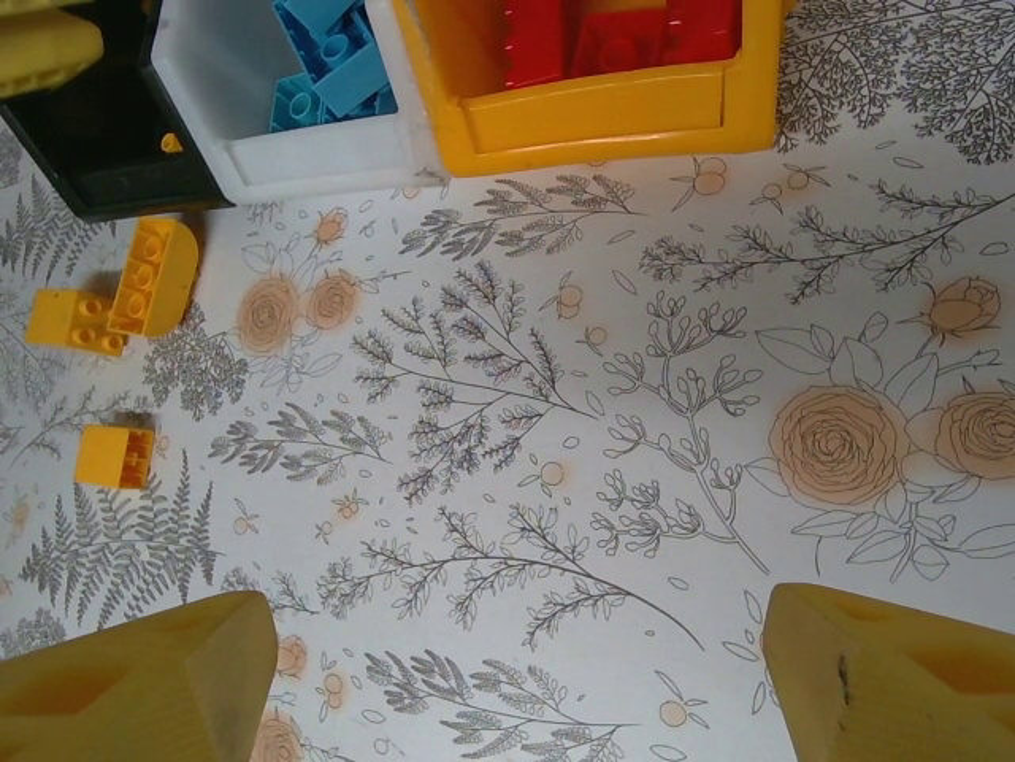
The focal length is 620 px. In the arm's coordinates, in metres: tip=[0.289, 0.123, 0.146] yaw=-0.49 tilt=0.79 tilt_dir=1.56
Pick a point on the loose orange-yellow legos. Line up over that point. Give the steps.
Loose orange-yellow legos: pixel (76, 323)
Where the gripper would land: (680, 568)
Offset right in the image ≈ -0.305 m
Offset up in the image ≈ 0.125 m
Image right, in the arm's axes = (cos(yaw), sin(yaw)) = (cos(-0.49), sin(-0.49)) = (0.882, -0.471)
Image up, in the arm's axes = (-sin(yaw), cos(yaw)) = (0.471, 0.882)
Move = offset right * image right + offset up * image up = -0.305 * (0.882, -0.471) + 0.125 * (0.471, 0.882) = (-0.210, 0.254) m
Target = tip + move = (0.289, 0.123) + (-0.210, 0.254) = (0.079, 0.377) m
Length of the move = sqrt((-0.210)^2 + 0.254^2) = 0.330 m
Lined up already (within 0.02 m)? 0.330 >= 0.02, so no
